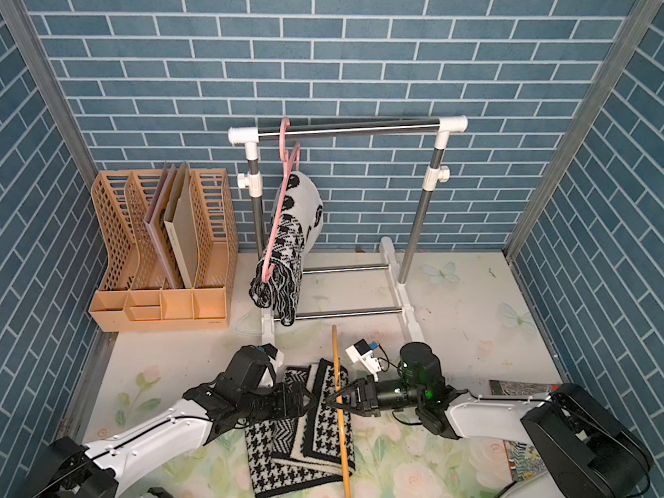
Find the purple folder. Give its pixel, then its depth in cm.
(162, 238), 91.9 cm
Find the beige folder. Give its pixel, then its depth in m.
(181, 228), 0.894 m
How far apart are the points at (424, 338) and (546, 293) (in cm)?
40.4
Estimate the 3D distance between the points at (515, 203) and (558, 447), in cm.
85.2
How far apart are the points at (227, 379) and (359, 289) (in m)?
0.567
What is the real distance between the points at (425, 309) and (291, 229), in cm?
48.8
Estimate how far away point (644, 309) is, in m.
0.789
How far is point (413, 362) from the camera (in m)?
0.702
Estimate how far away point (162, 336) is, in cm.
102.7
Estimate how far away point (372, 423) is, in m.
0.892
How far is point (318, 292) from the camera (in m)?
1.144
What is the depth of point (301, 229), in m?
0.867
